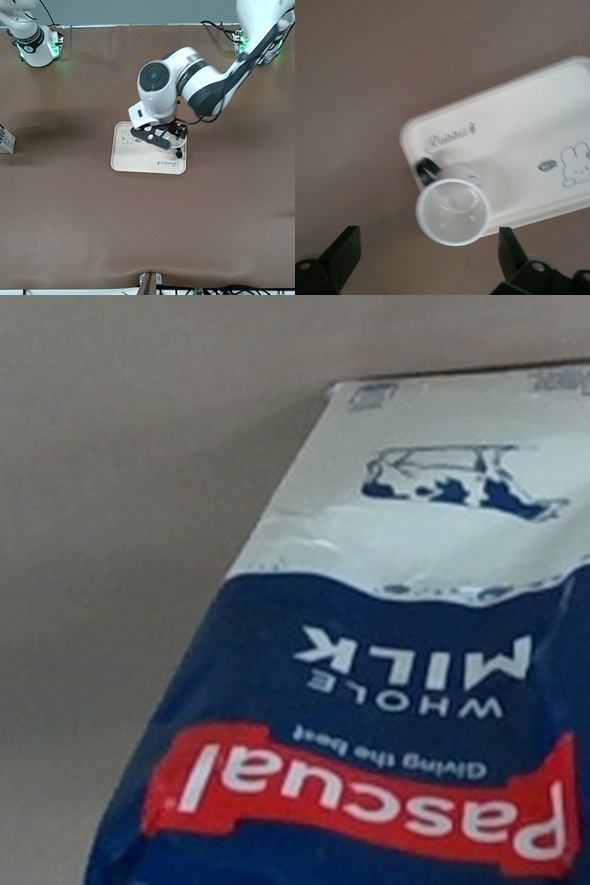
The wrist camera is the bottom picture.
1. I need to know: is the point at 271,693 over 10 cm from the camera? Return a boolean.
true
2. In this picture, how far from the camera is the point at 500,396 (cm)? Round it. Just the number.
25
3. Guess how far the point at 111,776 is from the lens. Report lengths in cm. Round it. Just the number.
36
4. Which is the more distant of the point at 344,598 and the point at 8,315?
point at 8,315
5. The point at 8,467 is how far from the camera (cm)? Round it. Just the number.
32
